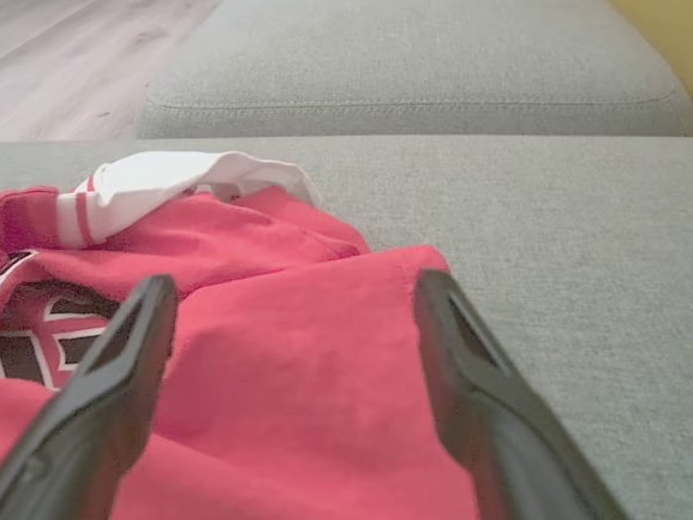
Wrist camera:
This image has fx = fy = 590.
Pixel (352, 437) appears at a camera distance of 0.183 m.
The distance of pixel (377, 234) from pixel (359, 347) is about 0.100 m.
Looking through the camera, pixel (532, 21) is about 0.647 m away.
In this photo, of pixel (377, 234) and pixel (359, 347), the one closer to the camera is pixel (359, 347).
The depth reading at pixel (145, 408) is 0.085 m.
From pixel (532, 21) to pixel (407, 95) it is 0.202 m.
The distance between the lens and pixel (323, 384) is 0.189 m.
